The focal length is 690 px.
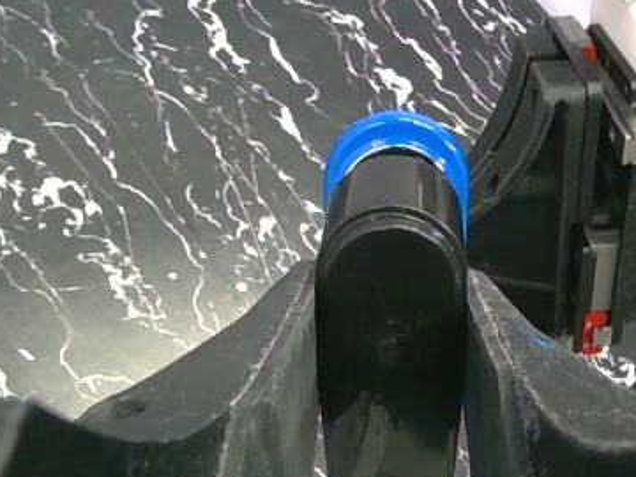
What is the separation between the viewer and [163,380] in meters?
0.088

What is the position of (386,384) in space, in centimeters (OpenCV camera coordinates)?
(1.3, 2.7, 13.0)

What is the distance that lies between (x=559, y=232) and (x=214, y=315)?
322 millimetres

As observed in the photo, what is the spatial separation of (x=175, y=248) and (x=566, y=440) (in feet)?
1.544

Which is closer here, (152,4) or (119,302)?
(119,302)

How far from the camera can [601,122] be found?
197 mm

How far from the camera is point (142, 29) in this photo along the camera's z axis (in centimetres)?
58.4

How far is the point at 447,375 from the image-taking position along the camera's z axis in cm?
12.8

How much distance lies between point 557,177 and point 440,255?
110mm

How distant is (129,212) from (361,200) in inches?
16.15

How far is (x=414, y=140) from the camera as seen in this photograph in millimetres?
166

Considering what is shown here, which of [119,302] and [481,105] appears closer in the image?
[119,302]

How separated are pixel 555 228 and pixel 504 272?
2.6 centimetres

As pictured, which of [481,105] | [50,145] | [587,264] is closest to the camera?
[587,264]

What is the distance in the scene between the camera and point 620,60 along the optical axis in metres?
0.198

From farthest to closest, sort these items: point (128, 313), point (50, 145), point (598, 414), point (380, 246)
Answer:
point (50, 145) → point (128, 313) → point (380, 246) → point (598, 414)

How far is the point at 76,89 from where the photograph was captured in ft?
1.776

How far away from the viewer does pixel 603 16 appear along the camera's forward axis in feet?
0.677

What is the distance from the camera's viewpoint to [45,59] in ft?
1.782

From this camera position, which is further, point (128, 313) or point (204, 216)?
point (204, 216)

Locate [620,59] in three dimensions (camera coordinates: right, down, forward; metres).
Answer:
(0.092, -0.054, 0.198)

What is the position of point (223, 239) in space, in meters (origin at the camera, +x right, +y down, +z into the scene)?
(-0.069, 0.000, 0.527)

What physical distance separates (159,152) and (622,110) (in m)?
0.408
